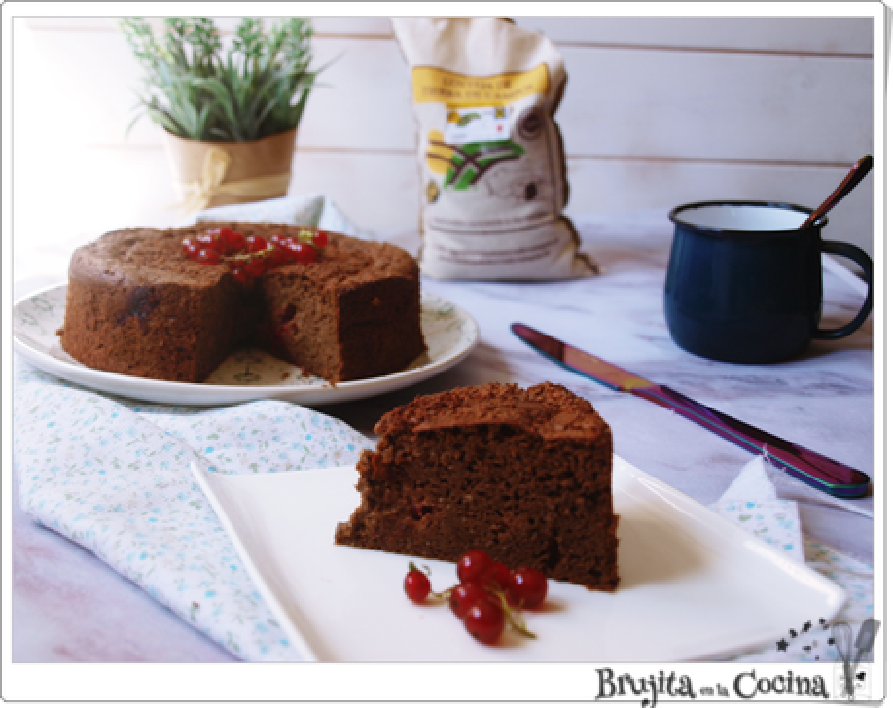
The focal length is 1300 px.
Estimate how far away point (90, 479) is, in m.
0.542
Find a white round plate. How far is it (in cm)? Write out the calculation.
Position in the image: (238, 366)
Opposite edges: (16, 351), (467, 354)
Size in the image = √((467 - 16)² + (354 - 351)²) = 451 px
Physical size ≈ 23.7 cm
Distance = focal length · physical size / size in the image = 1300 · 23.7 / 451 = 68.3 cm
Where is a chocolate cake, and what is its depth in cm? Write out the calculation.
Position in the image: (230, 316)
Opposite edges: (67, 304), (417, 312)
Size in the image = √((417 - 67)² + (312 - 304)²) = 350 px
Physical size ≈ 18.0 cm
Distance = focal length · physical size / size in the image = 1300 · 18.0 / 350 = 66.9 cm
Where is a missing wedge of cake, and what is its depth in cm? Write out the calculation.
Position in the image: (493, 483)
Opposite edges: (358, 471), (609, 491)
Size in the image = √((609 - 358)² + (491 - 471)²) = 252 px
Physical size ≈ 9.7 cm
Distance = focal length · physical size / size in the image = 1300 · 9.7 / 252 = 50.0 cm
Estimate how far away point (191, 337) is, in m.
0.653
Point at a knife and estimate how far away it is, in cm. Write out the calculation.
Position in the image: (707, 417)
Opposite edges: (512, 327), (866, 491)
Size in the image = √((866 - 512)² + (491 - 327)²) = 390 px
Physical size ≈ 17.4 cm
Distance = focal length · physical size / size in the image = 1300 · 17.4 / 390 = 58.0 cm
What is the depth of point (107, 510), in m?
0.519
